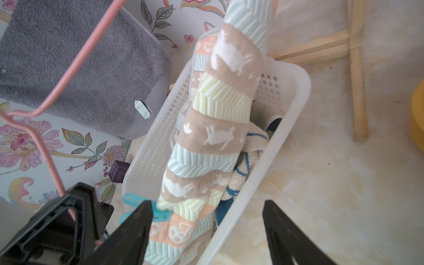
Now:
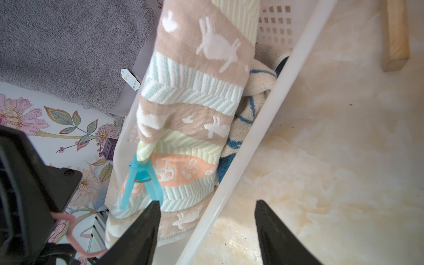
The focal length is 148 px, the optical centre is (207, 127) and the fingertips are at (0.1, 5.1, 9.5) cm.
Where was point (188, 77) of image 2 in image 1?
[198, 159]
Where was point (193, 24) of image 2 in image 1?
[202, 130]
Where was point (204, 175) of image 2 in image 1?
[204, 216]
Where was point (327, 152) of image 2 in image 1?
[310, 202]
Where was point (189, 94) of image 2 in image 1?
[201, 169]
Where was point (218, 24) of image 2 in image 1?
[218, 126]
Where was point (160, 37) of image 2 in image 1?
[181, 135]
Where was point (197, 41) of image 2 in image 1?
[204, 138]
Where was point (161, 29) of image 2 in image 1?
[182, 130]
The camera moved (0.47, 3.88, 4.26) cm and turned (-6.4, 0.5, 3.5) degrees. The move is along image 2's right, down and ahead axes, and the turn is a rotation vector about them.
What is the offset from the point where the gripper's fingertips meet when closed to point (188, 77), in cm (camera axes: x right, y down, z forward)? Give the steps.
Same point in image 1: (198, 159)
Lens distortion: small, but non-square pixels can throw off triangulation
Depth ≈ 10.6 cm
Right of the camera ≈ -1.3 cm
Down from the camera ≈ -3.3 cm
Offset = (right, down, depth) - fingertips = (-1.3, -3.3, 10.6) - (0.1, 5.1, 9.5) = (-1.4, -8.4, 1.1) cm
Would the fingertips close on that exact spot? no
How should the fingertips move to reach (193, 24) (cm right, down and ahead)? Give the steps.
Same point in image 1: (202, 130)
Lens distortion: small, but non-square pixels can throw off triangulation
Depth ≈ 9.0 cm
Right of the camera ≈ -0.8 cm
Down from the camera ≈ -5.8 cm
Offset = (right, down, depth) - fingertips = (-0.8, -5.8, 9.0) - (0.1, 5.1, 9.5) = (-0.9, -10.9, -0.5) cm
Would the fingertips close on that exact spot? no
